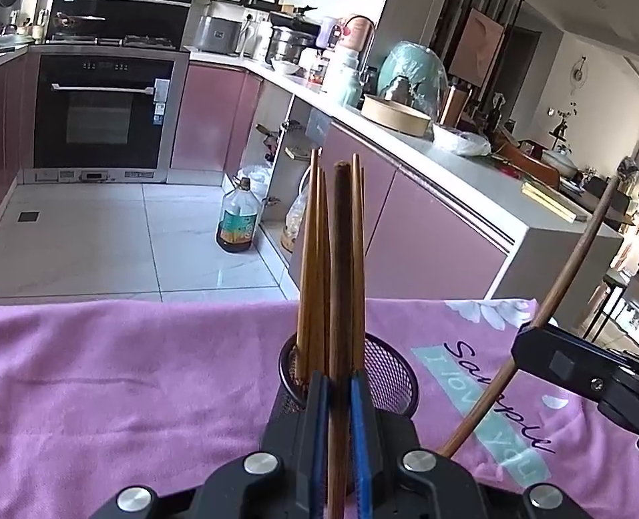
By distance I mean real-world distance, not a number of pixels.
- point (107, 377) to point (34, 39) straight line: 2.3 m.
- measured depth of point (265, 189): 1.9 m.
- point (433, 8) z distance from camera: 1.6 m.
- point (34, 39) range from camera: 1.6 m.
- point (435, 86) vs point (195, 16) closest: Point (435, 86).
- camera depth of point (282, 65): 1.8 m.
